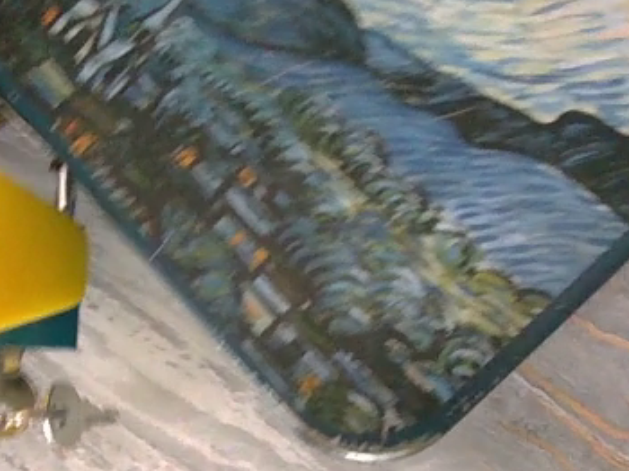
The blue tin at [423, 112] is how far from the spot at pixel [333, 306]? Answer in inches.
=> 1.2 inches
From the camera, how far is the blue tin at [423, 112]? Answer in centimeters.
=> 9.9 centimeters
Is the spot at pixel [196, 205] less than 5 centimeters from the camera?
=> no
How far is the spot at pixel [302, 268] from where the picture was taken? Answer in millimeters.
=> 97 millimeters
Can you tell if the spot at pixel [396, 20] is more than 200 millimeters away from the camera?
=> no
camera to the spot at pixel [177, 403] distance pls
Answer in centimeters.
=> 17.6 centimeters
